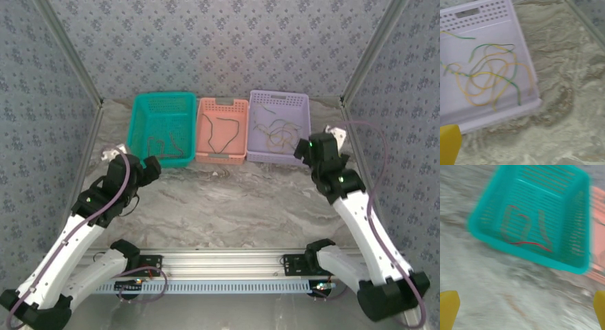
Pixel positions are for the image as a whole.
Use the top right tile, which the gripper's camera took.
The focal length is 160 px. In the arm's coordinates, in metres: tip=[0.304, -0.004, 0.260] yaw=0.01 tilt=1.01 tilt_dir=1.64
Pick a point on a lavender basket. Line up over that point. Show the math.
Lavender basket: pixel (499, 113)
Going straight down, the gripper lands at: (550, 157)
Gap right in the image: about -0.079 m
Gap up in the image: about 0.063 m
Image right, in the arm's axes = (cos(yaw), sin(yaw)) = (cos(0.01), sin(0.01)) = (1.000, 0.010)
Image up, in the arm's axes = (-sin(yaw), cos(yaw)) = (-0.010, 1.000)
Move = gap right * image right + gap up * image up = -0.079 * (1.000, 0.010) + 0.063 * (-0.010, 1.000) = (-0.080, 0.062) m
Goal = tip + move = (0.304, -0.004) + (-0.080, 0.062) = (0.224, 0.058) m
Length of the move = sqrt((-0.080)^2 + 0.062^2) = 0.101 m
Lined up before moving (within 0.02 m)? 0.101 >= 0.02, so no
